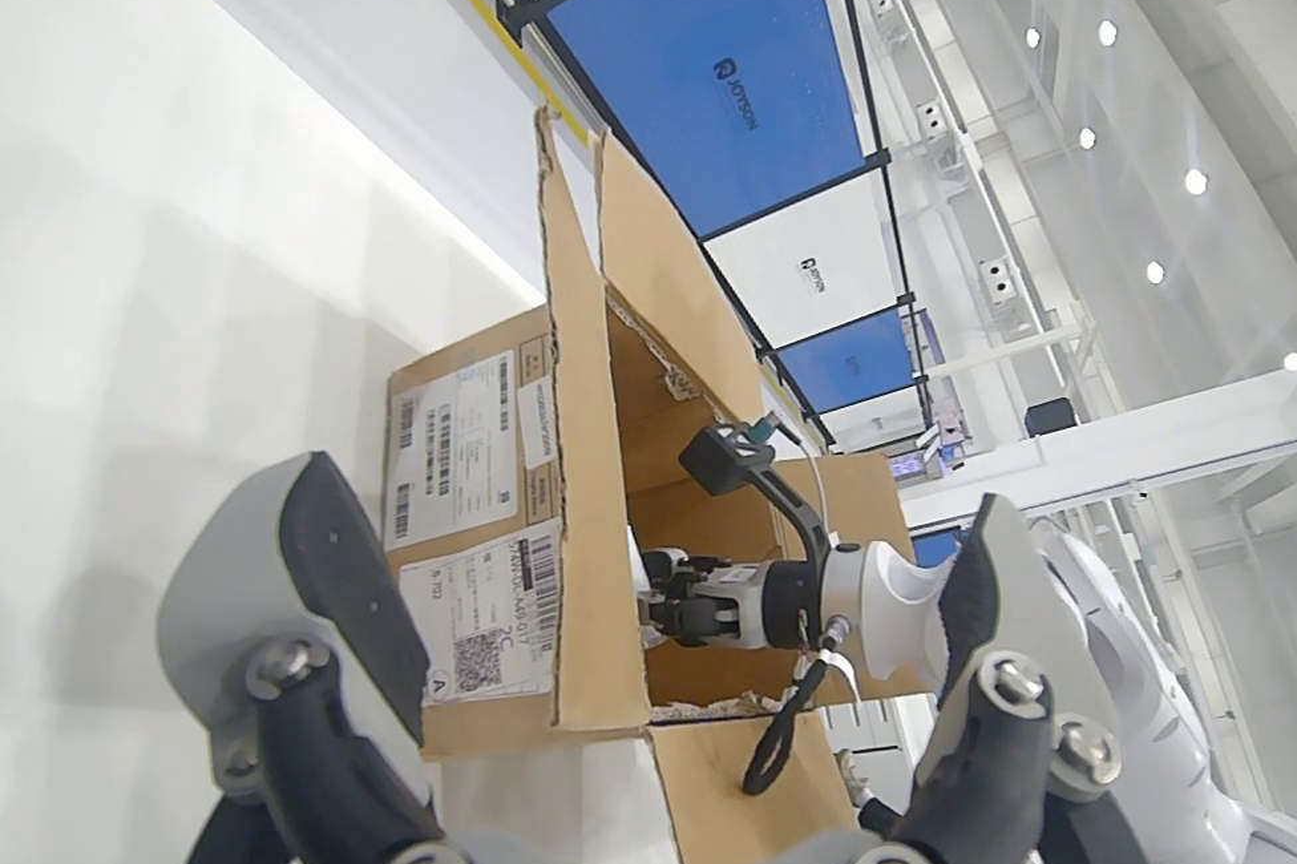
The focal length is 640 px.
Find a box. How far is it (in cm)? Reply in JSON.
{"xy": [526, 520], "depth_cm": 32.1}
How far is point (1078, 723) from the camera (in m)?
0.08
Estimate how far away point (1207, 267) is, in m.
4.79
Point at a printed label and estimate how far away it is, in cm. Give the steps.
Location: (485, 608)
Endpoints: (477, 546), (512, 695)
Apparent size = √((512 − 477)² + (695 − 546)²) = 153 px
True size ≈ 7.8 cm
Depth = focal length × true size / apparent size = 640 × 7.8 / 153 = 32.6 cm
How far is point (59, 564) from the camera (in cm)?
23.1
